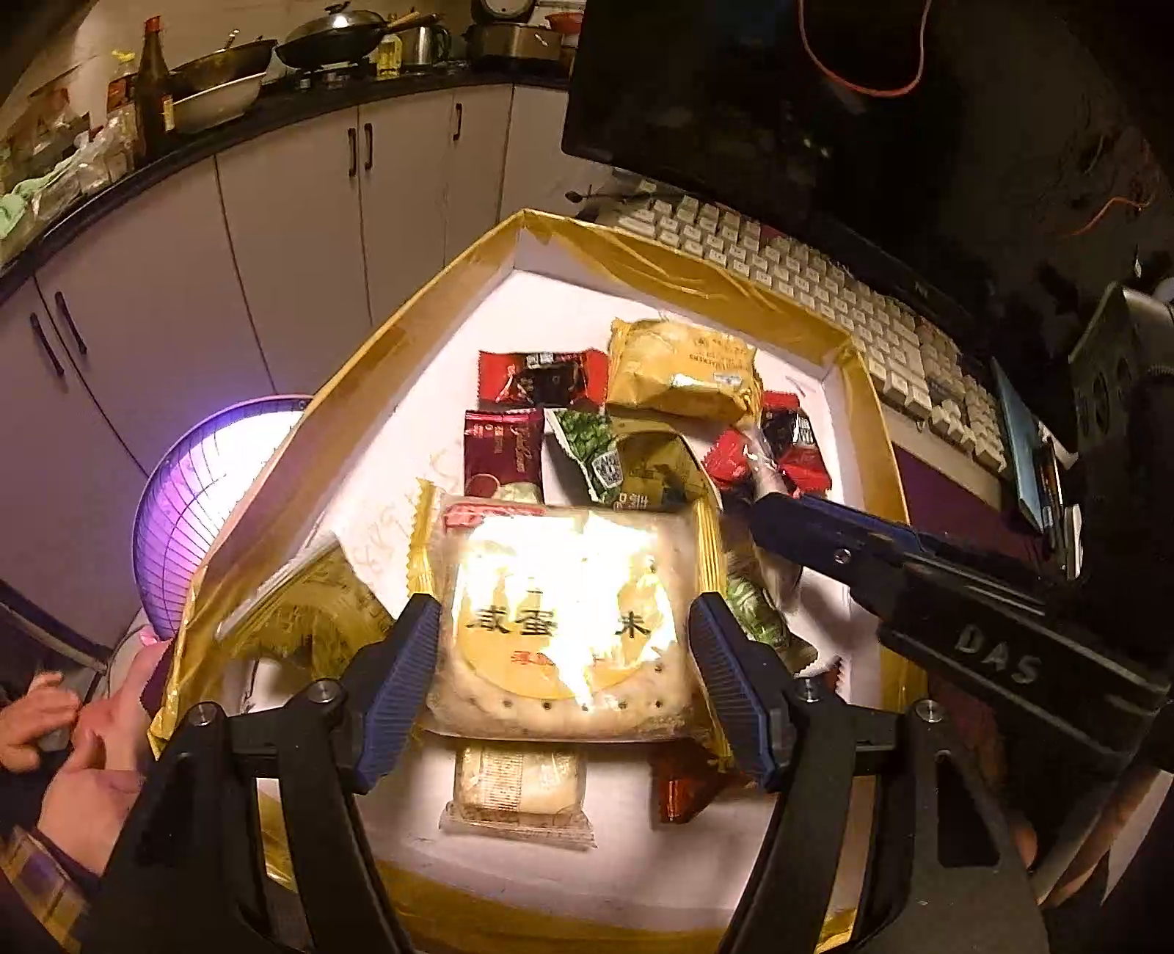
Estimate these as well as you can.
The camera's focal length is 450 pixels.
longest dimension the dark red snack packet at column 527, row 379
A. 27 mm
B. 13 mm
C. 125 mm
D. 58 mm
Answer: D.
